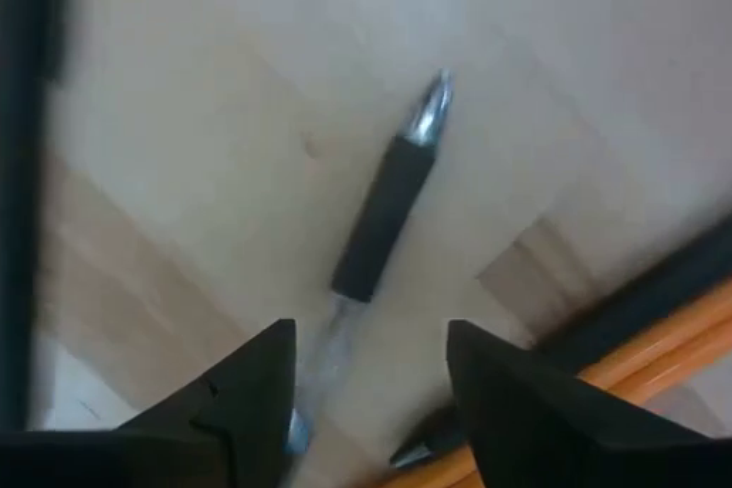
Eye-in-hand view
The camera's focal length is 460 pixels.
**The black pen near column 379, row 233 within 4 cm of the fingers' ends?**
Yes

